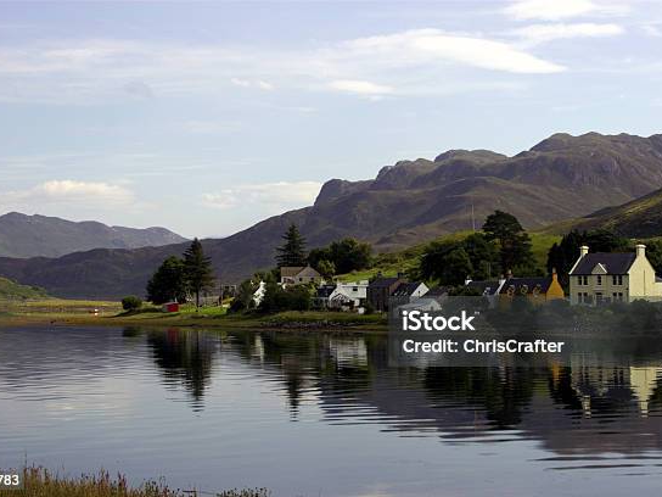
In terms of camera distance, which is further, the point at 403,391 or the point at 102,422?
the point at 403,391

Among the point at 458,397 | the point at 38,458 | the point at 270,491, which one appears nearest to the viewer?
the point at 270,491

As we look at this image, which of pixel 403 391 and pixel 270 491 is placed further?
pixel 403 391

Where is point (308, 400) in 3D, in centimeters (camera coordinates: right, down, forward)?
(-169, 1139, 7499)

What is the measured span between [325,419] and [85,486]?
95.3ft

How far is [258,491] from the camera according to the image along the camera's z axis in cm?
4182

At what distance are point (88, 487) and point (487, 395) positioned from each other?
44751mm

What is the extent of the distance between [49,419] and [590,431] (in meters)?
33.7

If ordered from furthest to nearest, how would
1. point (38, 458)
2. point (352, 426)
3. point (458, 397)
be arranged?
point (458, 397) > point (352, 426) > point (38, 458)

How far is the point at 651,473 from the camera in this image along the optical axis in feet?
151

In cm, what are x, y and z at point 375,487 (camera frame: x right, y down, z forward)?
(194, 1047, 4371)

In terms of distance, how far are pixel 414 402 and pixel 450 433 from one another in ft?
48.8

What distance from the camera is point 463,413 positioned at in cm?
6615

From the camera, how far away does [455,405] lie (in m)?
70.4

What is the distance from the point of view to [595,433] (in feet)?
187

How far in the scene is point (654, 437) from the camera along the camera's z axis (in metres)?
55.2

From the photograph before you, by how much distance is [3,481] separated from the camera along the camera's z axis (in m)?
36.6

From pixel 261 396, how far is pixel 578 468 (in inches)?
1406

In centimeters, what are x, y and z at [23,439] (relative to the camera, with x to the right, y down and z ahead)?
(-1736, 1076, 5621)

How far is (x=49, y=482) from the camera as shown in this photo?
36.8 metres

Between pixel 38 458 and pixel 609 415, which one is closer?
pixel 38 458

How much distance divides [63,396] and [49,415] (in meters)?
12.0

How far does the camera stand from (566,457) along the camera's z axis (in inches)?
1953
